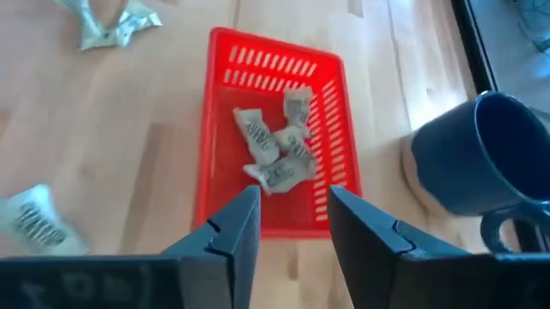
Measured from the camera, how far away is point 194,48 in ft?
0.854

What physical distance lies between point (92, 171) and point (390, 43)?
0.364m

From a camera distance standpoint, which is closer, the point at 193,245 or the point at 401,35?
the point at 193,245

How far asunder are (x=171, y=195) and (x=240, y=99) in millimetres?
103

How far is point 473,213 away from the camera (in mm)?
250

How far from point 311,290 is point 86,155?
19.5 centimetres

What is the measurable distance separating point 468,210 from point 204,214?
235mm

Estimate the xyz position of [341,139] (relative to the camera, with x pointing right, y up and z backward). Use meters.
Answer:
(0.054, 0.010, -0.221)

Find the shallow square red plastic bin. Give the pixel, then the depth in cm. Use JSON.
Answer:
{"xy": [273, 138], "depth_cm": 24.1}

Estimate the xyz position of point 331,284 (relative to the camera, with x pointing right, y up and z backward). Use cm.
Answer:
(4.7, -10.7, -22.5)

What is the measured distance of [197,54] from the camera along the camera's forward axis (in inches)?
10.21

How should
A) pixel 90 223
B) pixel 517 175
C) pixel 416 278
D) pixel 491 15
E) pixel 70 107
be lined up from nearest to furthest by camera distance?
pixel 416 278, pixel 90 223, pixel 70 107, pixel 517 175, pixel 491 15

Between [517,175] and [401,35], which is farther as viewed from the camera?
[401,35]

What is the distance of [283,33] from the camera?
0.306 meters

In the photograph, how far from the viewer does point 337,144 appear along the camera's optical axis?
0.224 m

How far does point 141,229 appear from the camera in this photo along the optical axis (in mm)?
193

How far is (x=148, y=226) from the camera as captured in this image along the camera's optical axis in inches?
7.69

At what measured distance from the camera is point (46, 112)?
0.653ft
